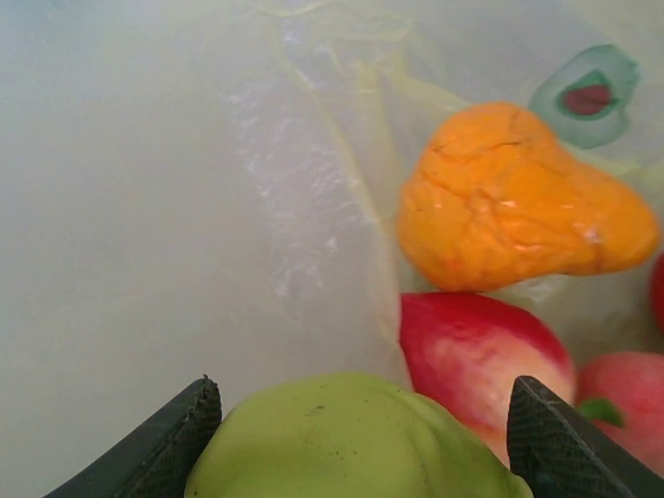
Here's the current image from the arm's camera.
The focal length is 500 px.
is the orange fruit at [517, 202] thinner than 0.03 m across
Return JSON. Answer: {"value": false}
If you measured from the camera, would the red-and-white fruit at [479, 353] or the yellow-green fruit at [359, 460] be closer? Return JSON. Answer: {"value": "yellow-green fruit"}
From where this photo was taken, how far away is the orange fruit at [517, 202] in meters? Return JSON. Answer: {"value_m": 0.147}
